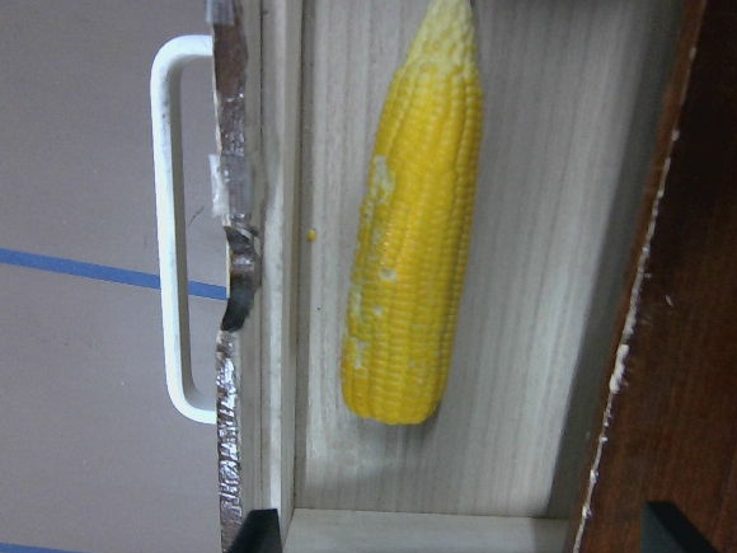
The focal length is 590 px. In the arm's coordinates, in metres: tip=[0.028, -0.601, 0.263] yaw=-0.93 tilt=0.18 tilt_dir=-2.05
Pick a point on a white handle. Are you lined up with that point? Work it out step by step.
White handle: at (182, 50)
Going straight down, the gripper lands at: (419, 369)
Gap right in the image ≈ -0.088 m
Gap up in the image ≈ 0.134 m
Image right, in the arm's axes = (cos(yaw), sin(yaw)) = (cos(-0.93), sin(-0.93)) = (0.598, -0.802)
Image up, in the arm's axes = (-sin(yaw), cos(yaw)) = (0.802, 0.598)
Move = gap right · image right + gap up · image up = -0.088 · (0.598, -0.802) + 0.134 · (0.802, 0.598) = (0.055, 0.151) m
Goal = tip + move = (0.028, -0.601) + (0.055, 0.151) = (0.083, -0.450) m
Distance to move = √(0.055² + 0.151²) = 0.161 m
Lined up (within 0.02 m)? 0.161 ≥ 0.02, so no
